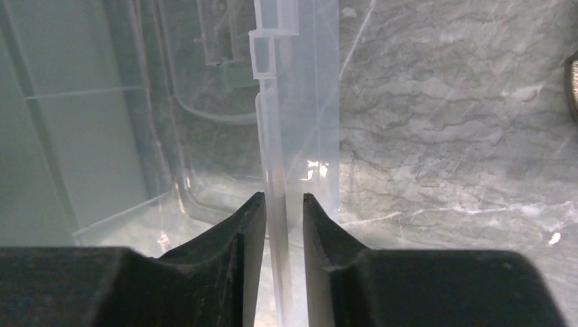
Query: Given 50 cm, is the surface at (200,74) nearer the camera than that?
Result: Yes.
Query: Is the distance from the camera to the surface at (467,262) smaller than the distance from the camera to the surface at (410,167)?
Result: Yes.
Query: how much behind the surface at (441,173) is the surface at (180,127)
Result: 10.3 cm.
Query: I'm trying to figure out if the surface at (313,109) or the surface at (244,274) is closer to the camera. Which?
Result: The surface at (244,274).
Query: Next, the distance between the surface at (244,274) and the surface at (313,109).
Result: 12.5 cm.
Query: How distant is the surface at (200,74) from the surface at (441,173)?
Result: 20.2 cm.
